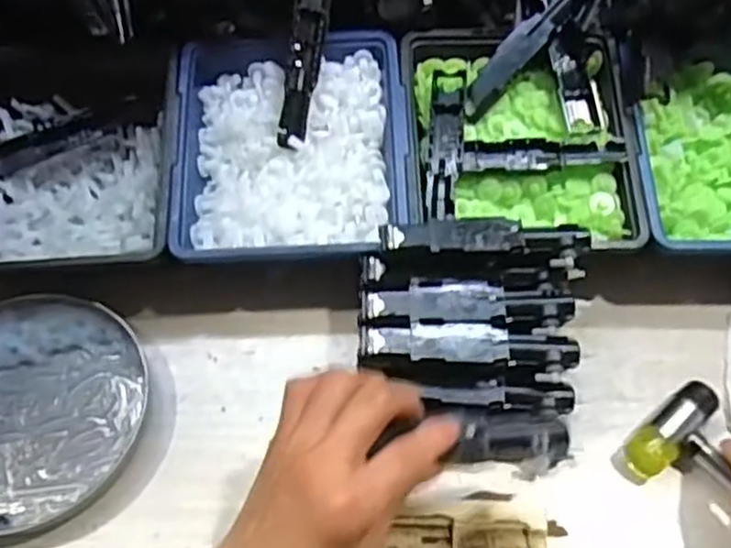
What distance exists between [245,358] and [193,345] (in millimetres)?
35

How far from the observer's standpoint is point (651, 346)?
1.541 feet

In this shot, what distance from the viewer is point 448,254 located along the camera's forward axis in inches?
16.73

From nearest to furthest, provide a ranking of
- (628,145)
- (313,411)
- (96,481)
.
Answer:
(313,411) → (96,481) → (628,145)

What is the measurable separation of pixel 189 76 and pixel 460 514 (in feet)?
1.068

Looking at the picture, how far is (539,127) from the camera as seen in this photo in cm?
48.4

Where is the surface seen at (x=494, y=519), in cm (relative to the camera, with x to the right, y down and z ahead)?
(6.8, 12.9, 38.5)

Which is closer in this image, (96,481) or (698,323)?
(96,481)

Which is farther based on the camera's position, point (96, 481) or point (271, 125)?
point (271, 125)

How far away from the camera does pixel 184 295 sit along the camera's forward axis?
483 mm

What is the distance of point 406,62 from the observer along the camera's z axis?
488 millimetres

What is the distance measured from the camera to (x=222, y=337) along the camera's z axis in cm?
46.8

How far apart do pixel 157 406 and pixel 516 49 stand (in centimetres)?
32.3

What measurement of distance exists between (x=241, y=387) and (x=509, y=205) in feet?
0.671

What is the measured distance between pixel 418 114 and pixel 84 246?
0.233 meters

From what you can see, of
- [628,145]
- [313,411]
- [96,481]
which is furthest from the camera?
[628,145]

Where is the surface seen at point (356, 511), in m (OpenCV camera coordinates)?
(-0.004, 0.094, 0.289)

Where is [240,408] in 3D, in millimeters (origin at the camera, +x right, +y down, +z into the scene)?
(-76, 81, 442)

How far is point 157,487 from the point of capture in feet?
1.372

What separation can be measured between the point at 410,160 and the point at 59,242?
23.3cm

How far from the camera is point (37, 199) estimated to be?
49.5 cm

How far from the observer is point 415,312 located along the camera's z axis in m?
0.411
